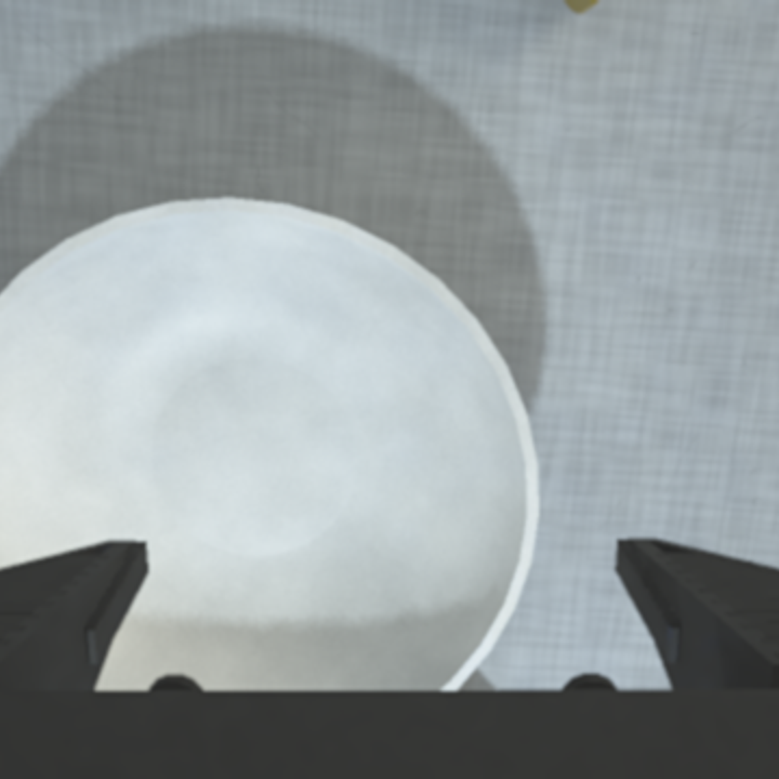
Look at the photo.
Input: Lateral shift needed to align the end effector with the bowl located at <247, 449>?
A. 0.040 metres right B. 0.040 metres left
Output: B.
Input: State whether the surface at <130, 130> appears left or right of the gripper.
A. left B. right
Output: A.
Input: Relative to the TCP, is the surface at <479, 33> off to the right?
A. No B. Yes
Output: B.
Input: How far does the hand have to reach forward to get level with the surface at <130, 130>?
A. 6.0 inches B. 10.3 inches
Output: A.
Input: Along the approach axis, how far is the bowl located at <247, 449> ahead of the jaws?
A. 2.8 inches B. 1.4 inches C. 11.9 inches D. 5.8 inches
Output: D.
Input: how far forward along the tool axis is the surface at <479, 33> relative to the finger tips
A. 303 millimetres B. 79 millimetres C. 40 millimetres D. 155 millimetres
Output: D.
